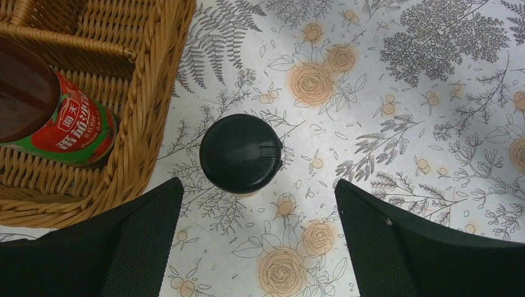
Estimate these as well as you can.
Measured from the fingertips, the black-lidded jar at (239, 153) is 2.8 centimetres away.
